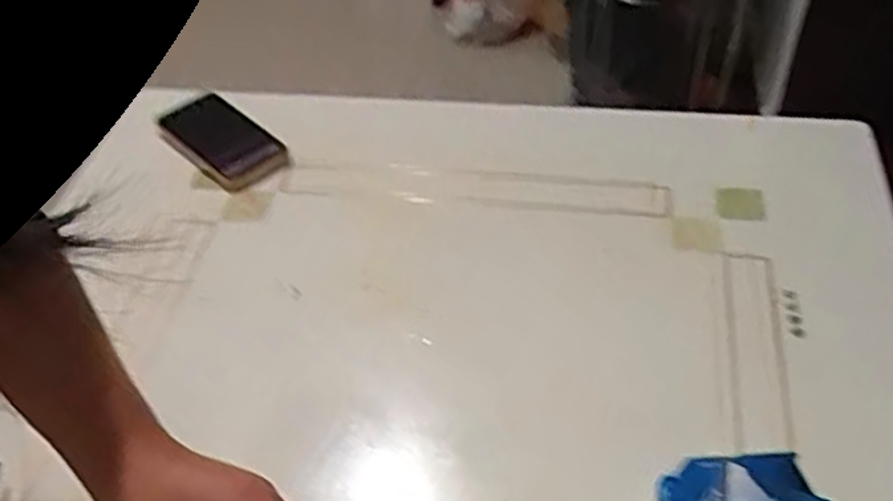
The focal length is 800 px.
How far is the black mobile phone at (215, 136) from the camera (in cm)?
82.5
